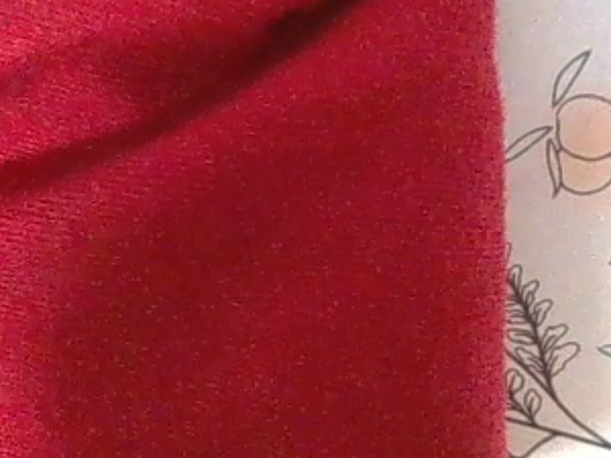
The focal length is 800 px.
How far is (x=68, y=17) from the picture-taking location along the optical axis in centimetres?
10.0

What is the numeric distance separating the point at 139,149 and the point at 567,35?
59 millimetres

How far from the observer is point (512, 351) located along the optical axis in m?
0.113

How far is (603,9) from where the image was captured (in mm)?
105

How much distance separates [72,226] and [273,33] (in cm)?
3.6

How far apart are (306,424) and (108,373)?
2.6cm

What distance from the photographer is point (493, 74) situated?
0.104 m

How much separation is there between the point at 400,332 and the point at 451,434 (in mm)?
14

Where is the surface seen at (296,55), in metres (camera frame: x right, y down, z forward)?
(-0.001, -0.022, 0.102)

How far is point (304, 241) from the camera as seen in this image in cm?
10.1

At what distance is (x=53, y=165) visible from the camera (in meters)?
0.103

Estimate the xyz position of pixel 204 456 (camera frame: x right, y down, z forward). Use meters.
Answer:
(-0.013, 0.029, 0.100)

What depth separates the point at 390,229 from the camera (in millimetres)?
100

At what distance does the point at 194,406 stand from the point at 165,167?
3.1cm

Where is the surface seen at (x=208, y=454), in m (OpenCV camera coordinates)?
(-0.012, 0.028, 0.100)

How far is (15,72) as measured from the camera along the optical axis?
101 millimetres

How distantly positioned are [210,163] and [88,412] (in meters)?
0.035

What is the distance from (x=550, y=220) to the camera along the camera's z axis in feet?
0.359
